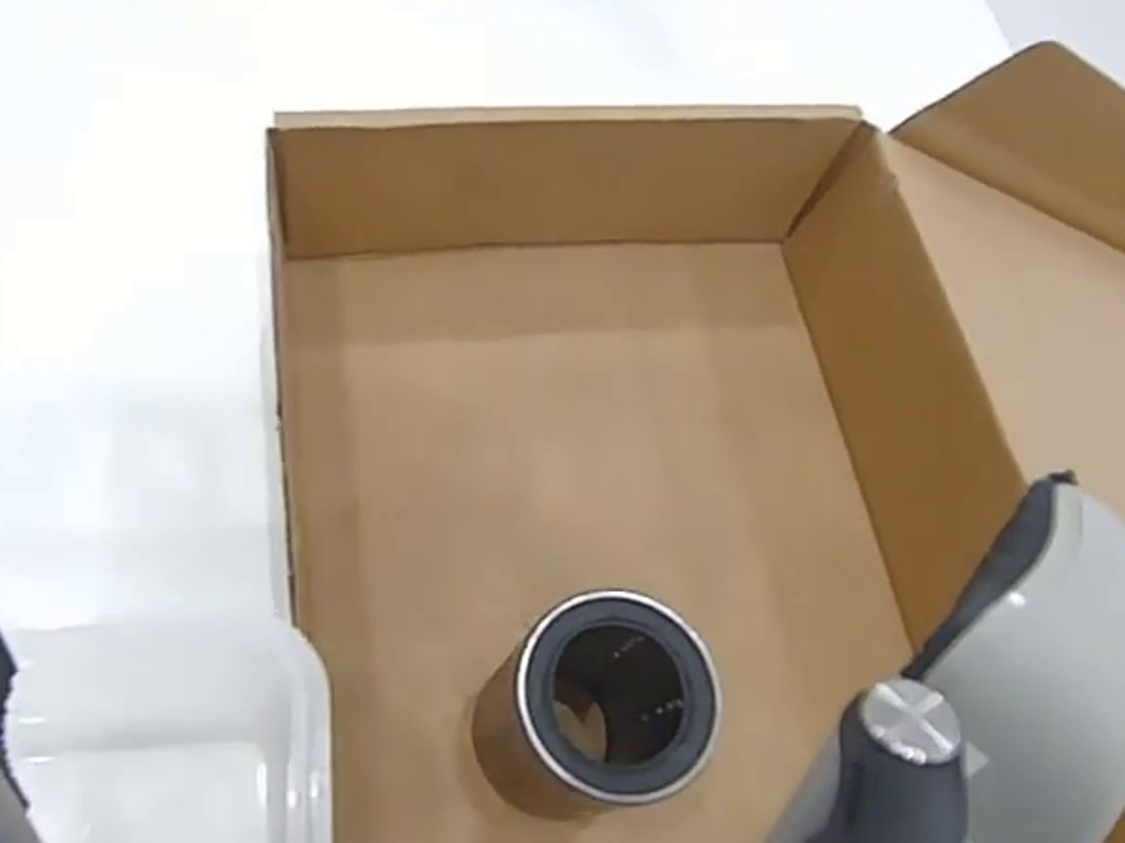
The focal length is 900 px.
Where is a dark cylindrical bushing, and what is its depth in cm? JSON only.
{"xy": [613, 659], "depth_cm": 23.8}
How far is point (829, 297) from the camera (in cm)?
33.4
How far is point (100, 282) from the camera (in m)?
0.329
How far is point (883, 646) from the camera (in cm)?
29.6
